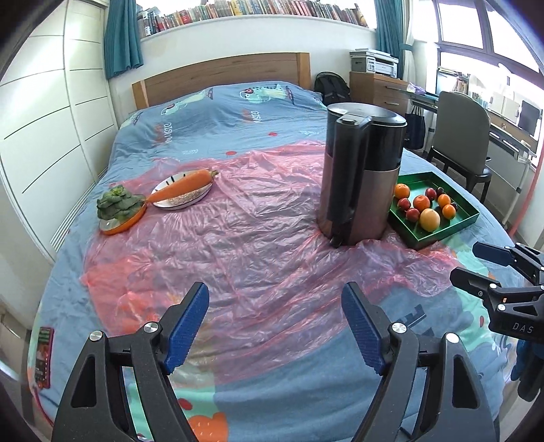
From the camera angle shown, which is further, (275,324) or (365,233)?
(365,233)

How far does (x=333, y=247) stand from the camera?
1.168ft

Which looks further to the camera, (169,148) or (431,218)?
(169,148)

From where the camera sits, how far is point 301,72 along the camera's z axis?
1.429 metres

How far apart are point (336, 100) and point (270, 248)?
1710mm

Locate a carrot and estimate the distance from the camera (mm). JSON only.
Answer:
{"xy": [183, 187], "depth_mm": 510}

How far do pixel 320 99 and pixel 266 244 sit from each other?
1.634 metres

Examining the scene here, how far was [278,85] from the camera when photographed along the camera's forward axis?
48.73 inches

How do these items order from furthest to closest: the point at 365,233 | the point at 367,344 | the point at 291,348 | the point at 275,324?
the point at 365,233 > the point at 275,324 > the point at 291,348 > the point at 367,344

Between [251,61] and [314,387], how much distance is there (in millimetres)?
1941

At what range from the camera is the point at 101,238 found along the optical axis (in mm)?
416

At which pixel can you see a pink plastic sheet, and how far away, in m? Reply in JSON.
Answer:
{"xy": [237, 245], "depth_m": 0.378}

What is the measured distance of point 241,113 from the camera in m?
1.071

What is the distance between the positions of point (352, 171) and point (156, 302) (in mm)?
350

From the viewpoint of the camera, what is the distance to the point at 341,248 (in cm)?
35.2

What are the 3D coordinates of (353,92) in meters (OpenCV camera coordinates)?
(0.780, -1.330, 1.602)

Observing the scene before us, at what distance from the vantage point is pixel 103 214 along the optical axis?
1.401ft

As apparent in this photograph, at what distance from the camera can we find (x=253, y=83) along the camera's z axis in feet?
4.005

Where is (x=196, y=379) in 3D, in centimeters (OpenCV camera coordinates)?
(-10.0, 19.7, 20.9)
